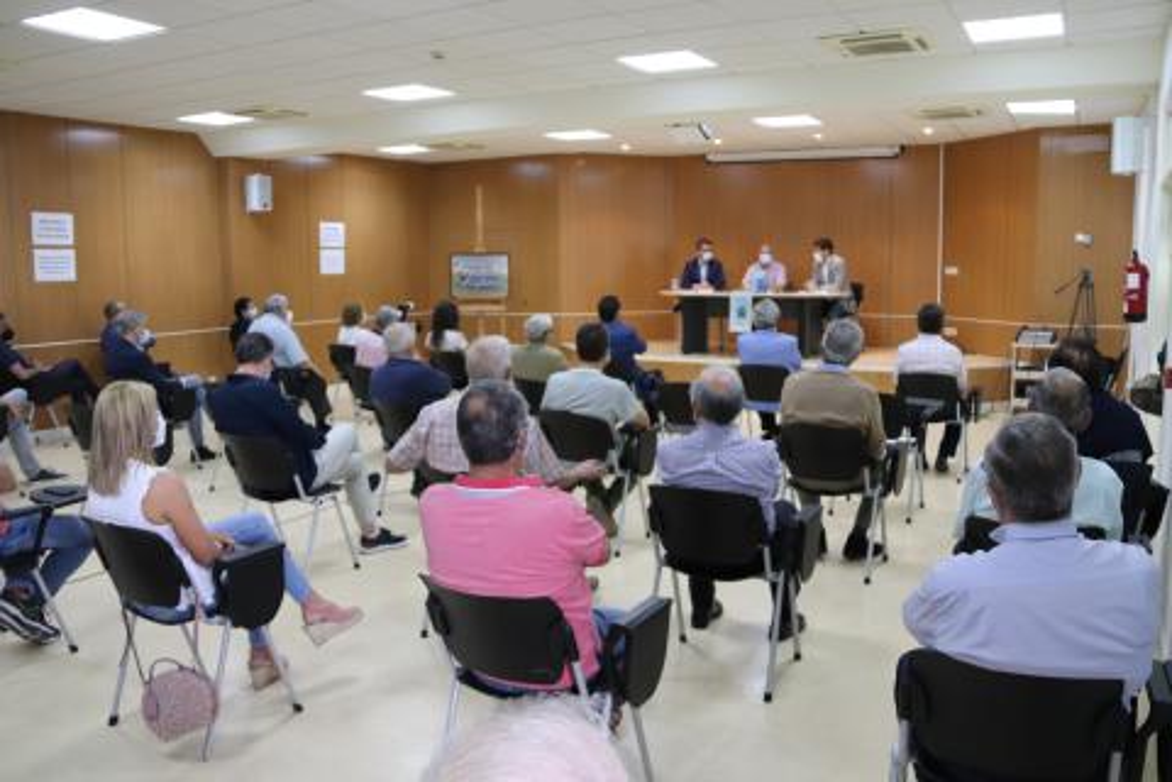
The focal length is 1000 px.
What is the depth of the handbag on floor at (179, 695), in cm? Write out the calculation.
Opposite edges: (169, 658), (169, 741)
Actual size ≈ 28.2 cm
Apparent size = 741 - 658 = 83 px
Distance = focal length · actual size / apparent size = 1000 · 28.2 / 83 = 339.8 cm
